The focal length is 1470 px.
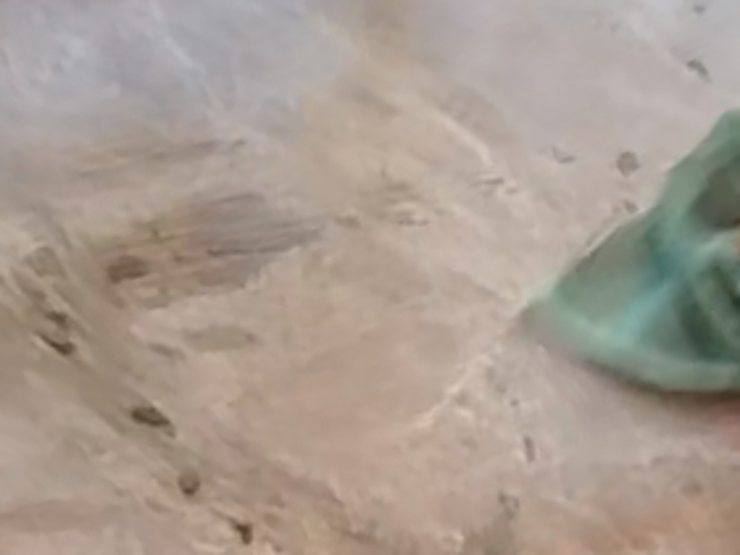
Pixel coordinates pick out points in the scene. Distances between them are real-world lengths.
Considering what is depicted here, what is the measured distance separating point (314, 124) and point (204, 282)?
0.251ft

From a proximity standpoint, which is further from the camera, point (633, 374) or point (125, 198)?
point (125, 198)

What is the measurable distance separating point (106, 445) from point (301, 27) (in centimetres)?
18.6

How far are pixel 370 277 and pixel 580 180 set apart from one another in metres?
0.09

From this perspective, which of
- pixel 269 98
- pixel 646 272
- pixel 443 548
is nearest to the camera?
pixel 443 548

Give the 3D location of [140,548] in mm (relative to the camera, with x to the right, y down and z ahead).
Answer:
(-68, 81, 436)

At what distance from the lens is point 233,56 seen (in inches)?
21.54

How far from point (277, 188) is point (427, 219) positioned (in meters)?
0.05

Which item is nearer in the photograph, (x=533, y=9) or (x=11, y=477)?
(x=11, y=477)

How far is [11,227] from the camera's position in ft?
1.64

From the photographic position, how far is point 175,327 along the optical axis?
18.84 inches

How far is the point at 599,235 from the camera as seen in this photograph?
0.49 metres

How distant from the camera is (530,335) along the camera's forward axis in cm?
47.7

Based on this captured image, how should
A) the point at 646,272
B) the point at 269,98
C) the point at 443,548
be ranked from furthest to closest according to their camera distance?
1. the point at 269,98
2. the point at 646,272
3. the point at 443,548

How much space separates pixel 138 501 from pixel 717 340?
0.19m

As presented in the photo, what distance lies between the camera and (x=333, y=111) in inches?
20.97

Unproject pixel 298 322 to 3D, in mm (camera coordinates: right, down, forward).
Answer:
(-23, 15, 481)

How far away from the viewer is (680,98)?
1.770 feet

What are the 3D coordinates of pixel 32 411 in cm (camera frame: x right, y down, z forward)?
(-10.6, 4.2, 46.1)

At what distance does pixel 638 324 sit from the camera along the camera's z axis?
472 millimetres

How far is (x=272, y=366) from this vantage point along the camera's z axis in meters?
0.47

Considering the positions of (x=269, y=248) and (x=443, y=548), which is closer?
(x=443, y=548)

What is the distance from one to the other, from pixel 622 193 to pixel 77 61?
0.20 metres
